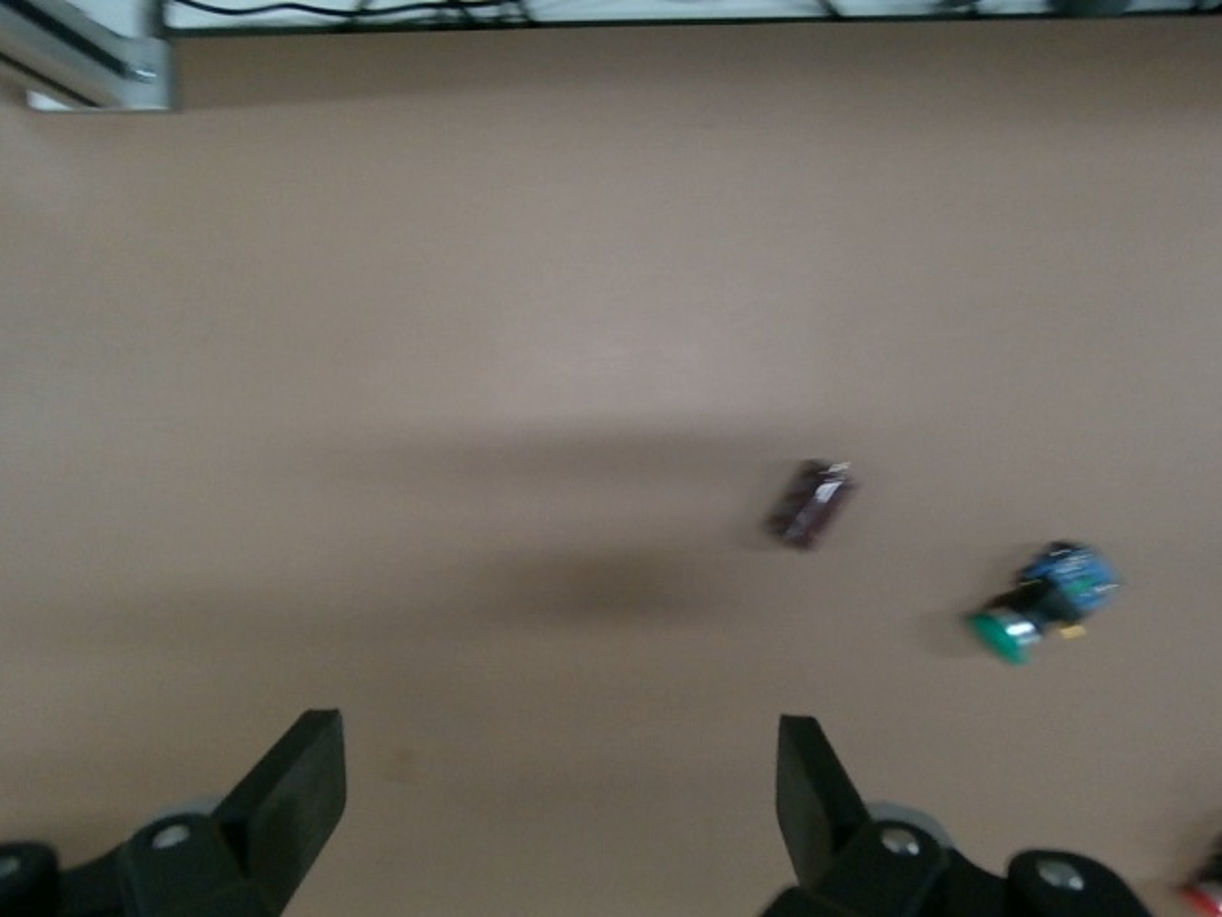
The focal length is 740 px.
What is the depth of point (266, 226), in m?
0.451
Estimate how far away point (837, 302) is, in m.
0.446
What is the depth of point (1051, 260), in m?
0.440
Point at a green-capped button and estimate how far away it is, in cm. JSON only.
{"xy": [1041, 602], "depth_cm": 43.6}
